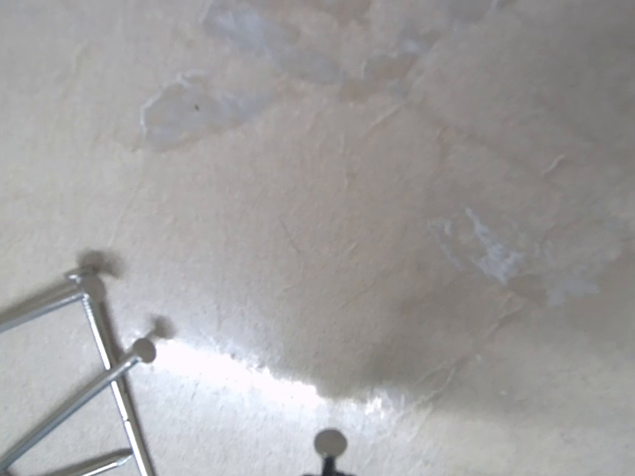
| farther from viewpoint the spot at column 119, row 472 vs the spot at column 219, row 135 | spot at column 119, row 472 |
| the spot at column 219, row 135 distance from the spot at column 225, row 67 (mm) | 14 |
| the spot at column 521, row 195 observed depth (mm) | 99 |
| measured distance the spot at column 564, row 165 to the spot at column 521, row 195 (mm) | 11 |
